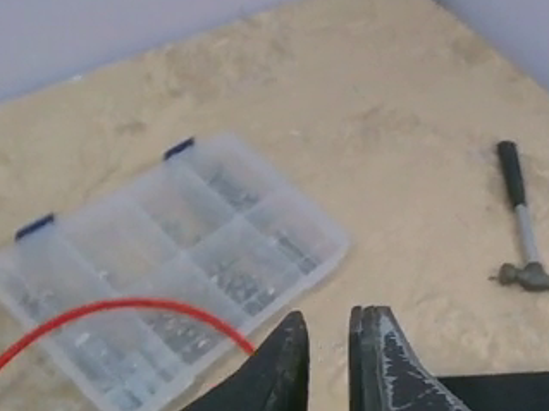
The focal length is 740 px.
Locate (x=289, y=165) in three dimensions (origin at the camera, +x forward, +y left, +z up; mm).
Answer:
(617, -15, 33)

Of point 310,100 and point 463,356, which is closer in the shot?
point 463,356

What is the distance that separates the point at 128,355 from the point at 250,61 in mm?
335

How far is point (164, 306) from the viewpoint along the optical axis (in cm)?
46.3

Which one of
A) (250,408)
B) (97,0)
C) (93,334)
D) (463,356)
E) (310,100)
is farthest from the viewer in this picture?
(310,100)

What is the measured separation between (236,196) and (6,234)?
0.155 metres

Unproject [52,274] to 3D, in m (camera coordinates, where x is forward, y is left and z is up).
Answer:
(0.469, 0.131, -0.041)

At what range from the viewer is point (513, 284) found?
22.96 inches

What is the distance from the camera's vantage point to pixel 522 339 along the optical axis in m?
0.551

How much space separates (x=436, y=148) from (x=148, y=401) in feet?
1.182

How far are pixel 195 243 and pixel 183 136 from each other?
0.140 m

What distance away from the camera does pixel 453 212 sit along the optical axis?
2.038ft

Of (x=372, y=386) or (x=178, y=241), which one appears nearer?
(x=372, y=386)

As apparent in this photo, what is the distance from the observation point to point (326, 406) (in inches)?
18.73

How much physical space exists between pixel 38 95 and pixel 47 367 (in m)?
0.236

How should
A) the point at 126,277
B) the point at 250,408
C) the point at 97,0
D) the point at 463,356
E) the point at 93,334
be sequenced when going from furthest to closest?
the point at 97,0, the point at 463,356, the point at 126,277, the point at 93,334, the point at 250,408

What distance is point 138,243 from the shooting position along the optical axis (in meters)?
0.494

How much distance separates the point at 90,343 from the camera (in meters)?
0.444

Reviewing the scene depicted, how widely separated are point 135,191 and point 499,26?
50.5 centimetres

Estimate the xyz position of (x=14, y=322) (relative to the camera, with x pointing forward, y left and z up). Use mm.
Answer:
(488, 159, -73)

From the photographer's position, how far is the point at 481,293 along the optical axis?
1.877ft

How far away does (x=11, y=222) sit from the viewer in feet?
1.751

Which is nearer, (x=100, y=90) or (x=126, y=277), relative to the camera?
(x=126, y=277)
